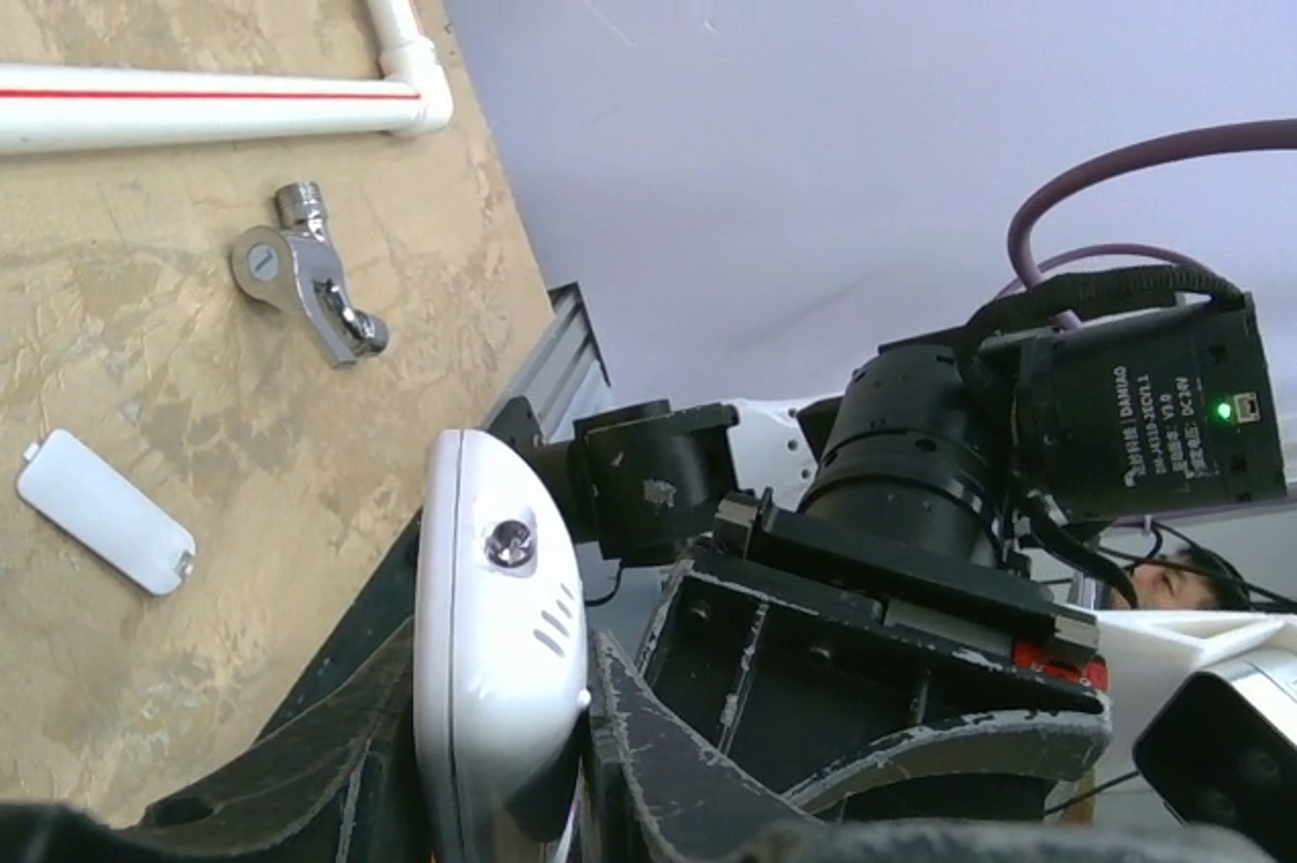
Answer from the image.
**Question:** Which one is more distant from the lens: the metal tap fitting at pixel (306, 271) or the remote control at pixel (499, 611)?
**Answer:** The metal tap fitting is the farther one.

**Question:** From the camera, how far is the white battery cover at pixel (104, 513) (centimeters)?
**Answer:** Close to 27.6 cm.

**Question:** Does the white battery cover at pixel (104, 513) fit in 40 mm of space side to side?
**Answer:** Yes.

